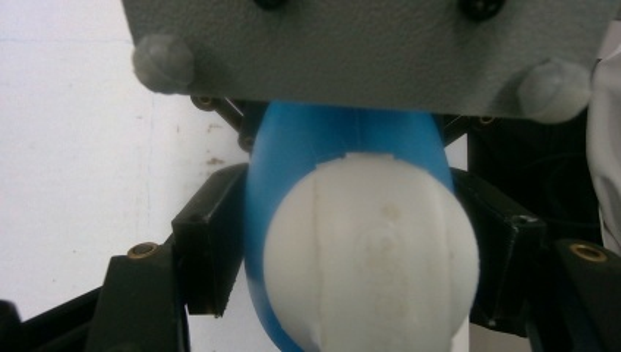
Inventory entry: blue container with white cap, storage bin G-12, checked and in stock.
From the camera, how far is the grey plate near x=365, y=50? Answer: Around 2.1 inches.
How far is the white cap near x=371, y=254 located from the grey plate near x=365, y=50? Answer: Around 1.3 inches.
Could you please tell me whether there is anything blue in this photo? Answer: Yes, there is.
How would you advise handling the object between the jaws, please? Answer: Hold it gently but firmly by its sides, and keep it upright in case there is something inside.
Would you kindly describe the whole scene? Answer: A blue, bottle-like object with a rounded white cap sits between two black gripper jaws. A grey plate with two translucent rounded bumpers extends across the top of the view. Behind them is a pale surface on the left and a dark area with some light grey material on the right.
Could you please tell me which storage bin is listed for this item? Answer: The item is listed in storage bin G-12.
